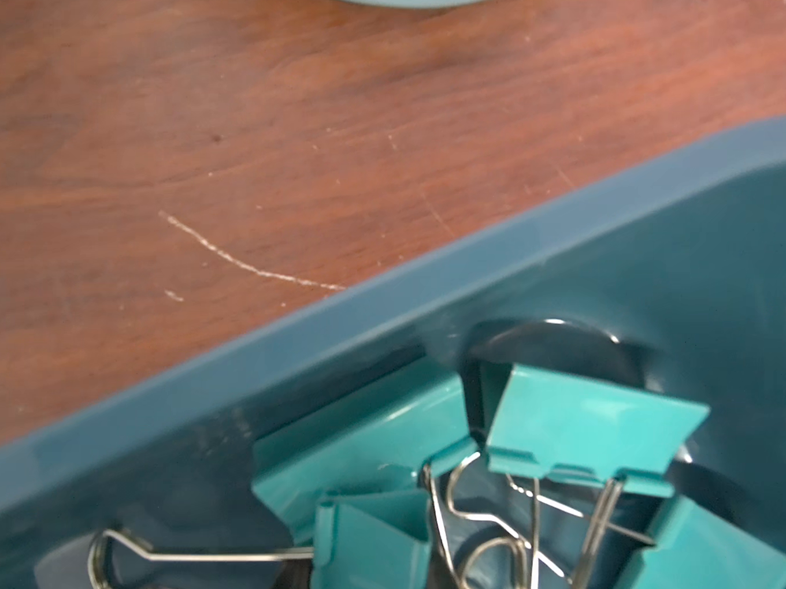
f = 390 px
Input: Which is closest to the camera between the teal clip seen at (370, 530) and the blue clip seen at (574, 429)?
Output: The teal clip.
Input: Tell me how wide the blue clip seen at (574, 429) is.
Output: Roughly 2.8 cm.
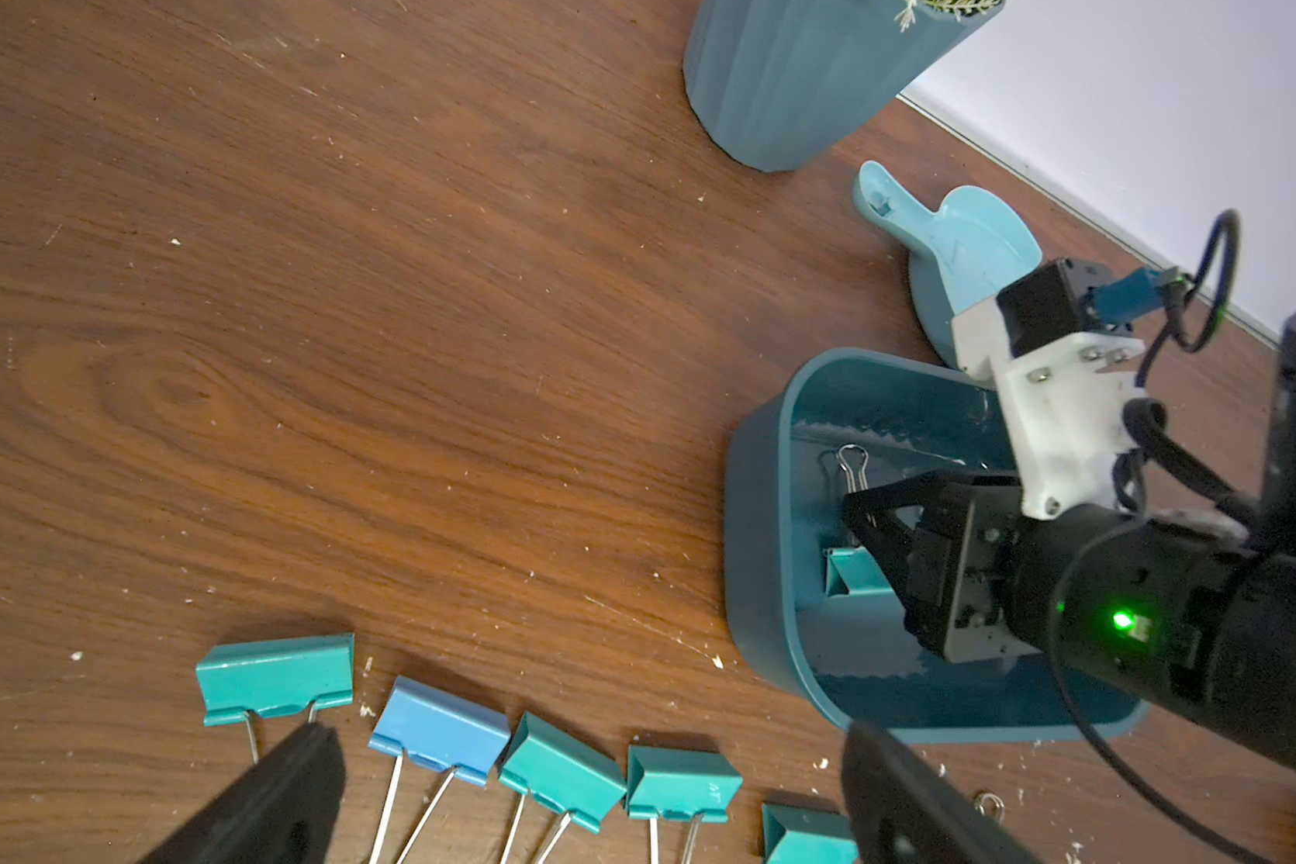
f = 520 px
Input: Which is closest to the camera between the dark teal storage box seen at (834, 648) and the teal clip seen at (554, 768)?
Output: The teal clip.
